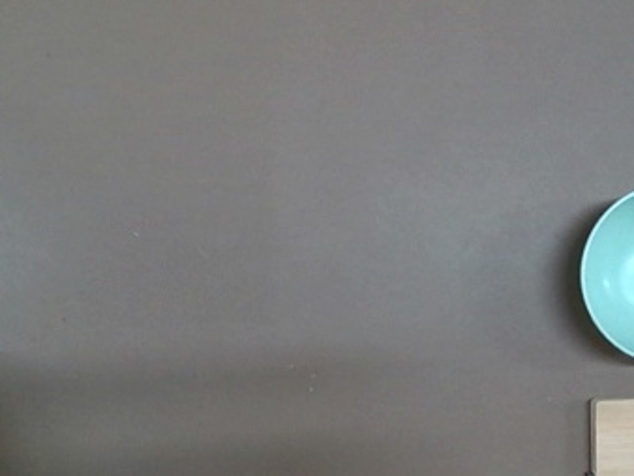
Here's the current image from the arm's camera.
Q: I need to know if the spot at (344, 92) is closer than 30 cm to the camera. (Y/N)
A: N
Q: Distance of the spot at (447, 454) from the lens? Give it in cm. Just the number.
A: 56.4
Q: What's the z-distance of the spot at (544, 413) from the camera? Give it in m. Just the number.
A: 0.557
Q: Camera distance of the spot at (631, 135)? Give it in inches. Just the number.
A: 22.2
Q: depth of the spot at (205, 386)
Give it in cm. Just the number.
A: 58.9
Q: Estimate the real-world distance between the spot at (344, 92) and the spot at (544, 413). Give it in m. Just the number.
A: 0.303
